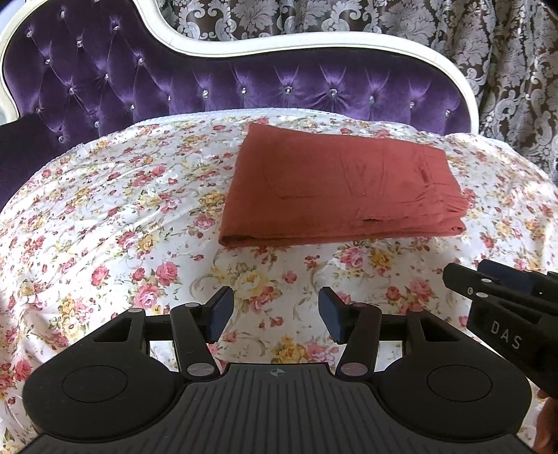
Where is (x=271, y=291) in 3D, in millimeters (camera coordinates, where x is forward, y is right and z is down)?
(234, -5, 54)

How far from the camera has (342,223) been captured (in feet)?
0.844

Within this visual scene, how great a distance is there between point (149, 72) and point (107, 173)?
30.9cm

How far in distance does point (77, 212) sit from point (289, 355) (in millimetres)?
365

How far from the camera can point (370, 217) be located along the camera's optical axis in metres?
0.261

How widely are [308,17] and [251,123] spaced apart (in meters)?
0.317

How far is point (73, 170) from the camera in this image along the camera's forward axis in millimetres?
398

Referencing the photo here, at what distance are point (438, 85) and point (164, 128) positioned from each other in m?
0.645

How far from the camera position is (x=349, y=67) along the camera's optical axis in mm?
469

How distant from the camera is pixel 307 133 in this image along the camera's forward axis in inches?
15.43

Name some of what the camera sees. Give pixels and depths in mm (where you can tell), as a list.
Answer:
- dark purple cushion (21, 153)
- floral bedspread (115, 217): 295 mm
- purple tufted headboard (243, 83): 524 mm

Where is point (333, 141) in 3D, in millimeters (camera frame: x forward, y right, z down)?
(375, 88, -141)

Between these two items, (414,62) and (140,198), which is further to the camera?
(414,62)

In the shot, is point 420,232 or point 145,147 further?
point 145,147

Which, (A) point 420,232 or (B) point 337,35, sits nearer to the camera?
(A) point 420,232

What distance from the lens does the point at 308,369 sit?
6.2 cm

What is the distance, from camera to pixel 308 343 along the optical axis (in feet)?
0.670

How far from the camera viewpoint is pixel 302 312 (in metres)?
0.222
